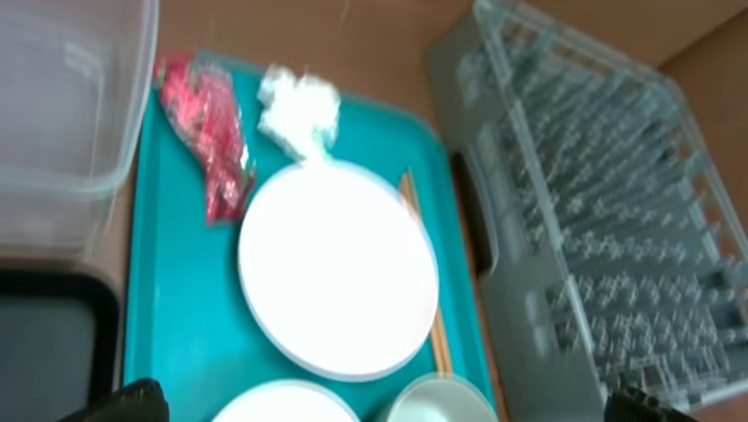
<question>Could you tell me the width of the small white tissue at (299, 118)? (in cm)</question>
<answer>6.4 centimetres.</answer>
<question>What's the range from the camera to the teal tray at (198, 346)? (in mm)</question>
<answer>317 millimetres.</answer>
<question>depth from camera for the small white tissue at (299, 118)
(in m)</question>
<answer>0.406 metres.</answer>
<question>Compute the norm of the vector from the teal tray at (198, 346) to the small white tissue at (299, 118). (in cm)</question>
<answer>20.8 centimetres.</answer>
